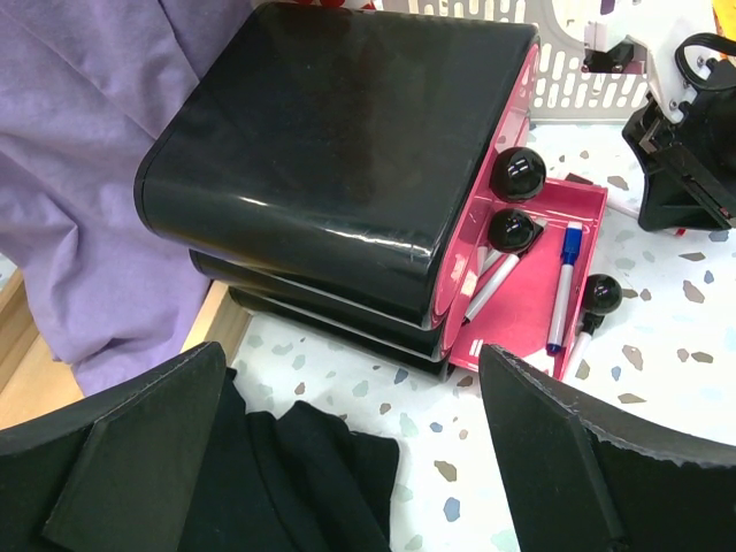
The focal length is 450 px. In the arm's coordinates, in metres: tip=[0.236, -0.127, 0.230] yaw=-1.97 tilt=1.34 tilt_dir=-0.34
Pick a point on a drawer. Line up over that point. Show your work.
Drawer: pixel (37, 384)
Where the gripper would land: (425, 445)
Gap right in the image ≈ -0.363 m
Gap up in the image ≈ 0.062 m
Image right, in the arm's axes = (cos(yaw), sin(yaw)) = (cos(-1.97), sin(-1.97)) = (-0.389, -0.921)
Image up, in the arm's axes = (-sin(yaw), cos(yaw)) = (0.921, -0.389)
Move = gap right × image right + gap up × image up = -0.363 × (-0.389, -0.921) + 0.062 × (0.921, -0.389) = (0.198, 0.310) m
Goal = tip + move = (0.236, -0.127) + (0.198, 0.310) = (0.434, 0.183) m
Length of the move = √(0.198² + 0.310²) = 0.368 m
Lined up before the move (within 0.02 m)? 0.368 ≥ 0.02, so no
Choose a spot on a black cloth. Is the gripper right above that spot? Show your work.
Black cloth: pixel (297, 482)
Where the gripper would land: (425, 445)
Gap right in the image ≈ -0.074 m
Gap up in the image ≈ -0.029 m
Image right, in the arm's axes = (cos(yaw), sin(yaw)) = (cos(-1.97), sin(-1.97)) = (-0.389, -0.921)
Image up, in the arm's axes = (-sin(yaw), cos(yaw)) = (0.921, -0.389)
Move = gap right × image right + gap up × image up = -0.074 × (-0.389, -0.921) + (-0.029) × (0.921, -0.389) = (0.002, 0.079) m
Goal = tip + move = (0.236, -0.127) + (0.002, 0.079) = (0.238, -0.048) m
Length of the move = √(0.002² + 0.079²) = 0.079 m
Lined up (within 0.02 m)? 0.079 ≥ 0.02, so no
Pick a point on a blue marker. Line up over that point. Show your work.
Blue marker: pixel (573, 235)
Where the gripper would land: (425, 445)
Gap right in the image ≈ 0.129 m
Gap up in the image ≈ 0.149 m
Image right, in the arm's axes = (cos(yaw), sin(yaw)) = (cos(-1.97), sin(-1.97)) = (-0.389, -0.921)
Image up, in the arm's axes = (-sin(yaw), cos(yaw)) = (0.921, -0.389)
Move = gap right × image right + gap up × image up = 0.129 × (-0.389, -0.921) + 0.149 × (0.921, -0.389) = (0.087, -0.177) m
Goal = tip + move = (0.236, -0.127) + (0.087, -0.177) = (0.323, -0.304) m
Length of the move = √(0.087² + (-0.177)²) = 0.197 m
Lined up before the move (within 0.02 m)? 0.197 ≥ 0.02, so no
